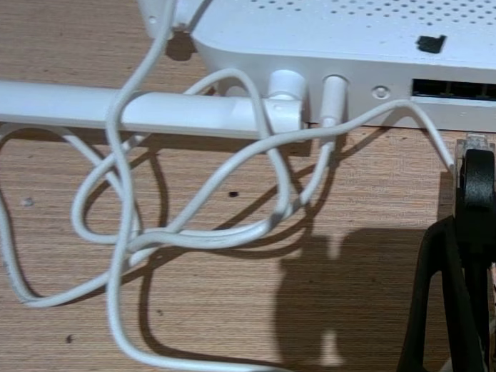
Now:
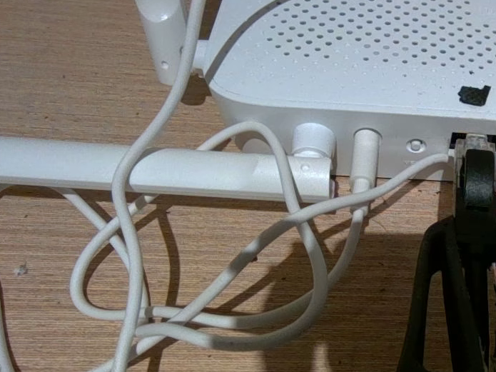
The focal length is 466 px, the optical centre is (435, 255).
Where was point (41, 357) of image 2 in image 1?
[48, 274]
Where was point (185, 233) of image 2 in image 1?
[173, 172]
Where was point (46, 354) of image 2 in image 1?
[51, 272]
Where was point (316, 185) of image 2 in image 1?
[288, 124]
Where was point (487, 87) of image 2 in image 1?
[443, 36]
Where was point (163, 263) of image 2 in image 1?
[154, 198]
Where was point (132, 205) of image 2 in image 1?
[125, 144]
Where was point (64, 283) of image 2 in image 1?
[66, 213]
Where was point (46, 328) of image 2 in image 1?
[51, 251]
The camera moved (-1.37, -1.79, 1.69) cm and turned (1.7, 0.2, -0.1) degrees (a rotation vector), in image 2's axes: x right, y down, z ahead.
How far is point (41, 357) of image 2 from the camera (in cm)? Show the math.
In image 1: (48, 274)
Lens distortion: too large to triangulate
Estimated depth ≈ 12.7 cm
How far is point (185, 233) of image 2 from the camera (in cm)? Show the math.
In image 1: (173, 172)
Lens distortion: small
Corrected for the turn = (173, 172) rotated by (-1.7, -0.2, 0.1) degrees = (172, 186)
Parallax in y = 186 - 233 = -47 px
Pixels from centre = 186 - 255 = -69 px
Depth = (focal length × move down - pixels from centre × move ahead) / parallax = (466 × (-1.79) - (-69) × 1.69) / (-47) = (-834.14 - (-116.61)) / (-47) = -717.53 / (-47) = 15.3 cm
